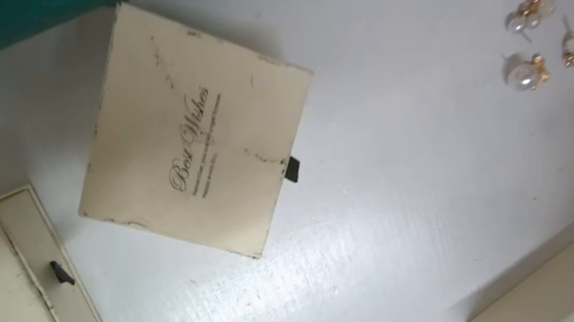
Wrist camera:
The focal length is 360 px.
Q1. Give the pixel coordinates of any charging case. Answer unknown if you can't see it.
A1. unknown

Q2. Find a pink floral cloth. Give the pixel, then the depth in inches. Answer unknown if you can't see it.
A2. unknown

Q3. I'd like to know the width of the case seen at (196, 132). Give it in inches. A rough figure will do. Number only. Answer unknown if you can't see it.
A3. 3

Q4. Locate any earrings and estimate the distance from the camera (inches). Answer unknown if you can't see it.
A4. (527, 24), 7 inches

